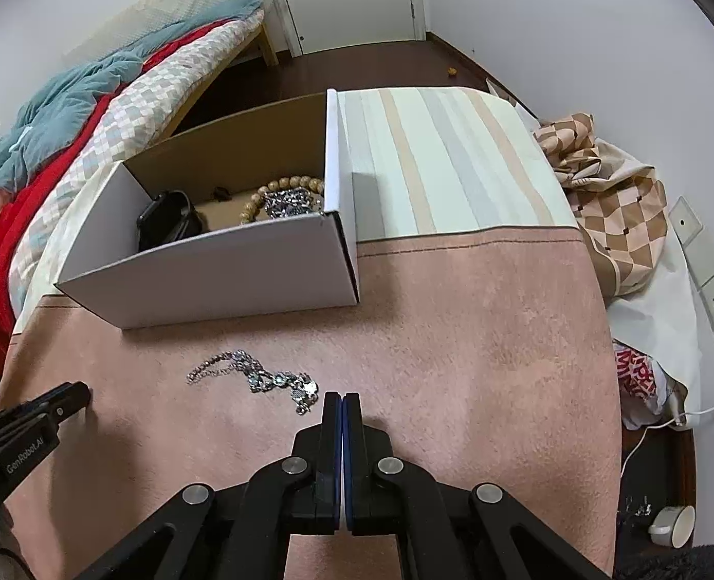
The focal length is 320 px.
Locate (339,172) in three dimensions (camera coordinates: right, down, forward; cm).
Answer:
(-0.7, -4.9, 12.4)

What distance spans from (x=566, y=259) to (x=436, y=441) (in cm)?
13.7

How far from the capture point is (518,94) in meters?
0.956

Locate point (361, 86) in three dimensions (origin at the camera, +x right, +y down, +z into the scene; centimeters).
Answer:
(3.1, -96.0, 127.0)

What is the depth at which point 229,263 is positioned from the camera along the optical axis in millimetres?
131

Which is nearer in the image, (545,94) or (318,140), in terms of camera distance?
(318,140)

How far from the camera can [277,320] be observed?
17.2cm

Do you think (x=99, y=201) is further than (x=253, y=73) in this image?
No

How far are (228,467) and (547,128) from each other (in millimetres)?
740

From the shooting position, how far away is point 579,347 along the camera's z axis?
14.0cm

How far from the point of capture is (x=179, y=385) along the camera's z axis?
6.22 inches

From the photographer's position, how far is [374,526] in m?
0.058

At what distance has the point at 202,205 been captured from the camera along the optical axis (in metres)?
0.235

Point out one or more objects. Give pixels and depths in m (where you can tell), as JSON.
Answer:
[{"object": "silver chain", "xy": [261, 377]}, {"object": "white cardboard box", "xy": [241, 274], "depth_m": 0.139}, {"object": "wooden bead bracelet", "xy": [274, 185]}, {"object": "black band", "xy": [166, 221]}]

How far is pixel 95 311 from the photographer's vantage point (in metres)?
0.156

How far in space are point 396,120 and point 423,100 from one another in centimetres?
4.7

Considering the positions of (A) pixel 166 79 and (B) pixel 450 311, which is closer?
(B) pixel 450 311

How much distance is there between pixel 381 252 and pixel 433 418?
9.8 centimetres
